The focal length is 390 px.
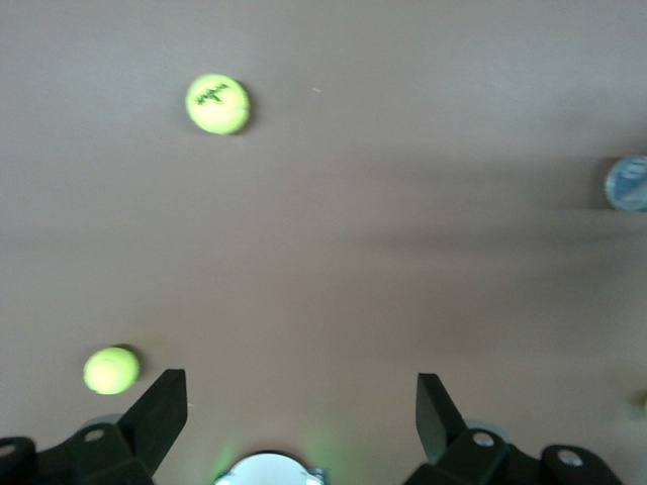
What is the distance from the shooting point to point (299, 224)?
0.559 meters

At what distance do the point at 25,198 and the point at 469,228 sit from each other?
0.622 metres

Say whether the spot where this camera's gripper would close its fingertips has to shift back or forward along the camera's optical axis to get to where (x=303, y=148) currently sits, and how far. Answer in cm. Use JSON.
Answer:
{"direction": "forward", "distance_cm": 36.2}

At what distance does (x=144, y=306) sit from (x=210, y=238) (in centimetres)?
15.2

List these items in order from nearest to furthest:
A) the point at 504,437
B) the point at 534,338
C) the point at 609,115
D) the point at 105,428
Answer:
the point at 105,428, the point at 609,115, the point at 534,338, the point at 504,437

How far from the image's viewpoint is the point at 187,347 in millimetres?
612

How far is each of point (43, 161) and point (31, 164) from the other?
1.7 centimetres

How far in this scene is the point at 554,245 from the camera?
0.588 meters

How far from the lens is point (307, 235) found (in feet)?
1.853

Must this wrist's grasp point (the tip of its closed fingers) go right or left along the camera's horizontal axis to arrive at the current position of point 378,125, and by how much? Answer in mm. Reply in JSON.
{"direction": "right", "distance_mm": 79}

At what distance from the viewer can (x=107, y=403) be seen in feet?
2.092

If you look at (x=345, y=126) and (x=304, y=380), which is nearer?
(x=345, y=126)

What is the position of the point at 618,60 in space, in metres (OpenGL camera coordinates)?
(0.382, 0.245, -0.510)

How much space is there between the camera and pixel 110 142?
0.512 m

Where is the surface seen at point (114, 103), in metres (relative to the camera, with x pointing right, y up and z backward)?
(-0.271, 0.183, -0.497)

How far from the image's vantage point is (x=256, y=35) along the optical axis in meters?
0.481

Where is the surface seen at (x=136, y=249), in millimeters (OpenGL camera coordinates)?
(-272, -3, -559)

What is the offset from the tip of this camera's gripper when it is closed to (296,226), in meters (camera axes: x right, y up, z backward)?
(-0.032, 0.091, -0.396)

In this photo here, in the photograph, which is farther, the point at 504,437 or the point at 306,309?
the point at 504,437

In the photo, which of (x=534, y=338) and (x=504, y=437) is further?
(x=504, y=437)

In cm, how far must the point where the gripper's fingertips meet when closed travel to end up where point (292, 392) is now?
51.8

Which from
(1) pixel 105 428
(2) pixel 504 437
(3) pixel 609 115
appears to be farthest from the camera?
(2) pixel 504 437

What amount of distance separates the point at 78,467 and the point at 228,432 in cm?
64.3

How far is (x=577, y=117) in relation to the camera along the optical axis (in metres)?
0.530

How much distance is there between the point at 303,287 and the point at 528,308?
358 mm

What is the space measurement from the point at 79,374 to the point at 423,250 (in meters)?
0.573

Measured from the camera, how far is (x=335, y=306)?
60.2cm
